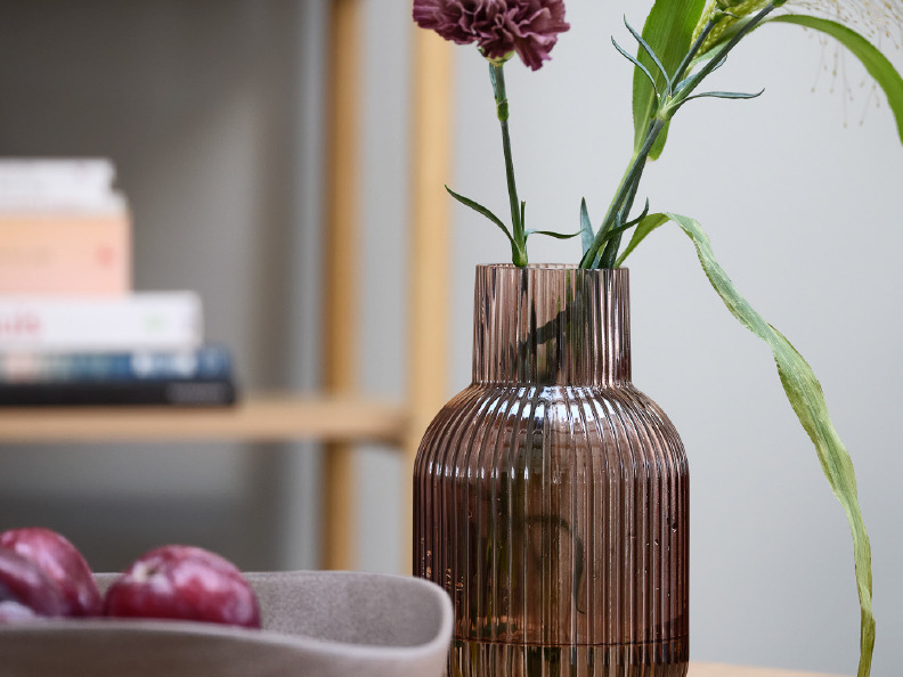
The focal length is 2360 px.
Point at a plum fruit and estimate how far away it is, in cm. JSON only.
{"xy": [184, 589], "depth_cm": 87.6}
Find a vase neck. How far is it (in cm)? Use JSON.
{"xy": [551, 326], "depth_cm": 103.7}
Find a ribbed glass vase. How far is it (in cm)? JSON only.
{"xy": [558, 521], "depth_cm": 100.3}
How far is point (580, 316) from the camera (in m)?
1.036
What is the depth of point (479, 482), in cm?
100.9
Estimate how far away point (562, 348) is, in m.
1.033
